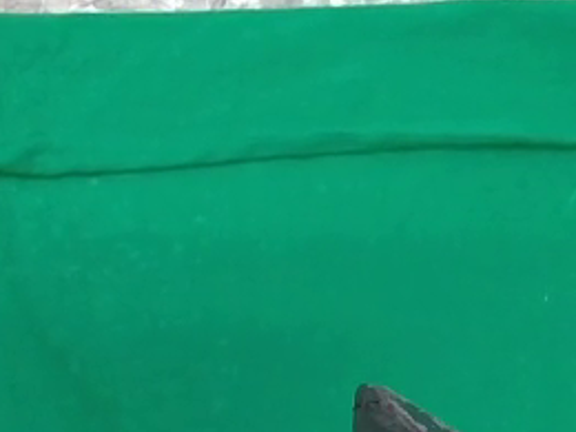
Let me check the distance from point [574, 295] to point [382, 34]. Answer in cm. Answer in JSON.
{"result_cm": 15.9}
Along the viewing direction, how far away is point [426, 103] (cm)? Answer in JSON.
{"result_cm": 44.9}
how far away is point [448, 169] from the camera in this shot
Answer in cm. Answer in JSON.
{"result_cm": 43.6}
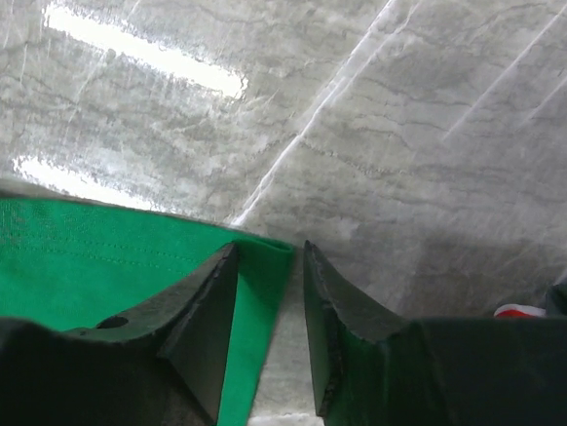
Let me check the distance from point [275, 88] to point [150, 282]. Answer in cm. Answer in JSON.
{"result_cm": 9.5}
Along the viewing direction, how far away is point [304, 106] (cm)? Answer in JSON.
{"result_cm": 13.6}
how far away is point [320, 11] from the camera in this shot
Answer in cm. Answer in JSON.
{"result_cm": 12.7}
